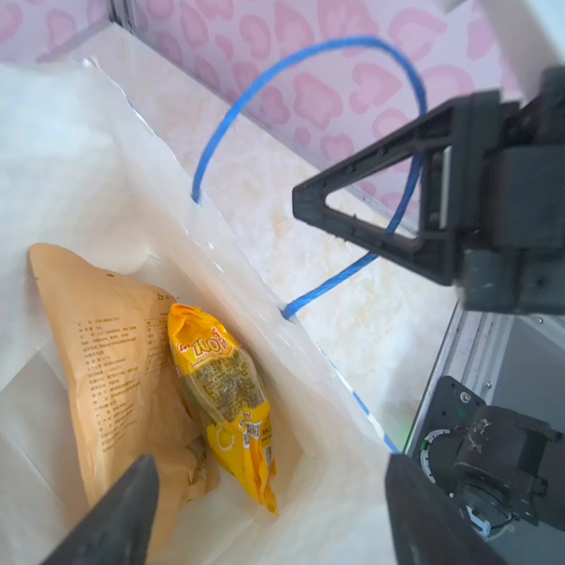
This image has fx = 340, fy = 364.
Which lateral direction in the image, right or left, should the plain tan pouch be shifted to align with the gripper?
right
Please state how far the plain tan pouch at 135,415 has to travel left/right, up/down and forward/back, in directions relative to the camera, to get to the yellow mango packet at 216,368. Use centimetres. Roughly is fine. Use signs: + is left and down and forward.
(-7, -4, -1)
